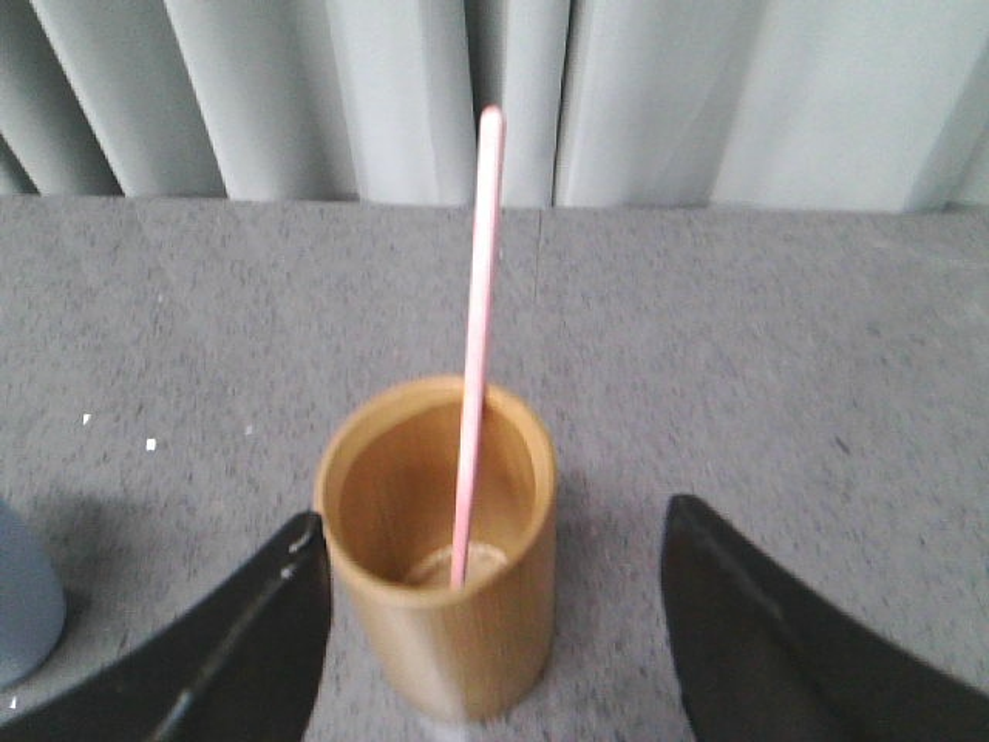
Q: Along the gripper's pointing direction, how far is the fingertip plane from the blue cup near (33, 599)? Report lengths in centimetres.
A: approximately 16.7 centimetres
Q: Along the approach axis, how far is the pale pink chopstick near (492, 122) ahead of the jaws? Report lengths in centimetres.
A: approximately 15.7 centimetres
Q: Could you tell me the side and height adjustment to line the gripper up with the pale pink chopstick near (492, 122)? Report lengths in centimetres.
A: left by 0.3 centimetres; up by 5.4 centimetres
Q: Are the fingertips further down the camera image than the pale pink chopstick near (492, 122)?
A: yes
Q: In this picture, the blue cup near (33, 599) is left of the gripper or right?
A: left
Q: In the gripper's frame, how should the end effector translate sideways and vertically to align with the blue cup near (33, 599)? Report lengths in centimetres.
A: left by 19.6 centimetres; down by 13.9 centimetres
